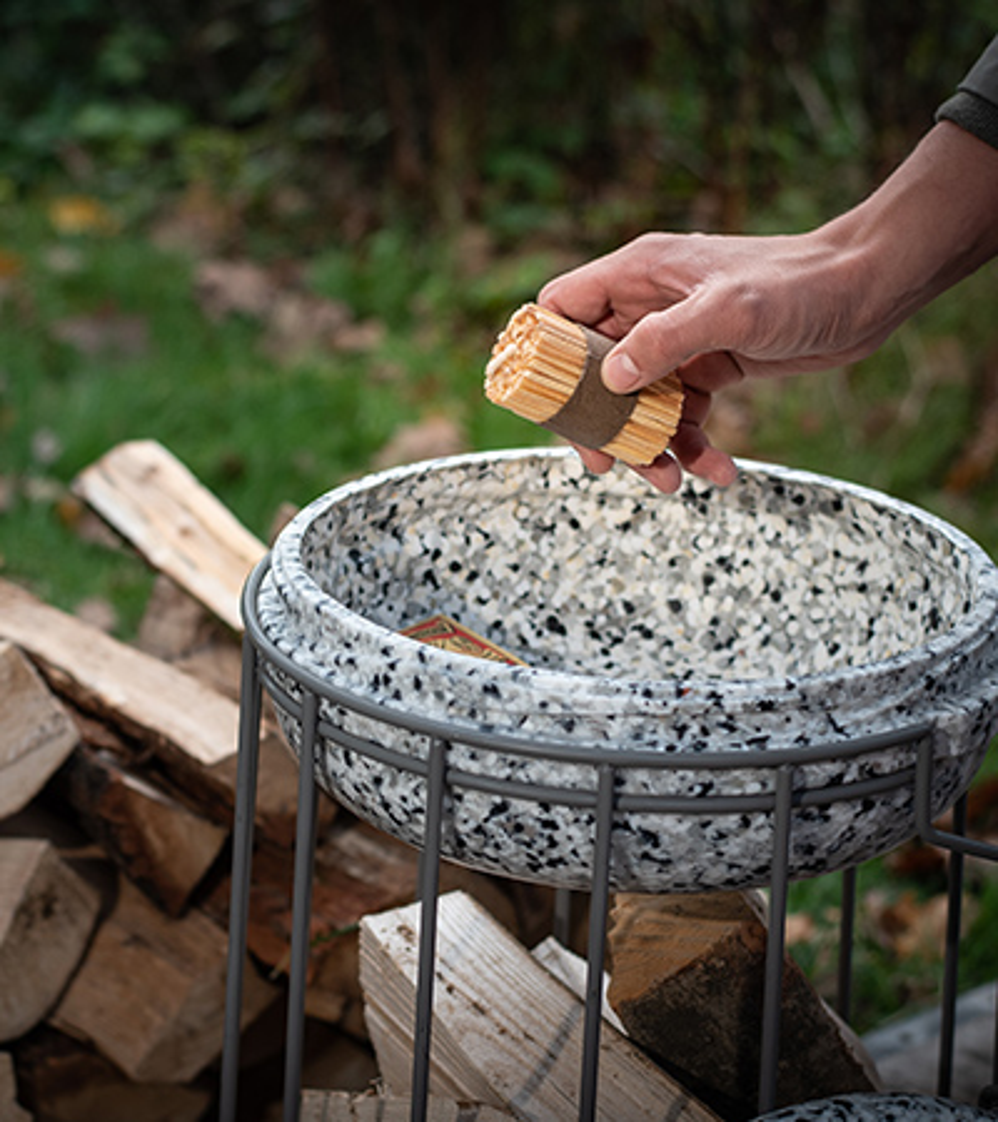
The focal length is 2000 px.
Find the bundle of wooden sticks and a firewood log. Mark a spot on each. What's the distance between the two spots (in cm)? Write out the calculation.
Bundle of wooden sticks: at (577, 387), depth ≈ 70.6 cm
Firewood log: at (155, 991), depth ≈ 87.7 cm
Offset in the image plane ≈ 30.7 cm
Depth offset = 87.7 − 70.6 = 17.1 cm
Distance = √(offset in the image plane² + depth offset²) = √(30.7² + 17.1²) = 35.1 cm
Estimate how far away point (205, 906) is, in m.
0.890
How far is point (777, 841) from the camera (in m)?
0.623
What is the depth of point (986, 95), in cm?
72.7
